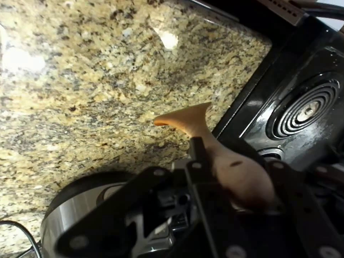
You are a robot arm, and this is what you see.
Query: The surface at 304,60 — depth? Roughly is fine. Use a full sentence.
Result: From where the picture was taken, the surface at 304,60 is about 436 millimeters away.
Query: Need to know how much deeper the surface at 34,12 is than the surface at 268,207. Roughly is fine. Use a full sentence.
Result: Relative to the surface at 268,207, the surface at 34,12 is further back by 174 millimeters.
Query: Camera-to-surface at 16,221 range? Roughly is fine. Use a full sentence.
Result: By my estimate, the surface at 16,221 is 517 millimeters from the camera.
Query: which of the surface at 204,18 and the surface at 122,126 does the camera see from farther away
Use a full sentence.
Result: Of the surface at 204,18 and the surface at 122,126, the camera is farther from the surface at 122,126.
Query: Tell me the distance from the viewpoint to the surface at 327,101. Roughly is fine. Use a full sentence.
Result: The surface at 327,101 appears at a camera distance of 547 millimeters.
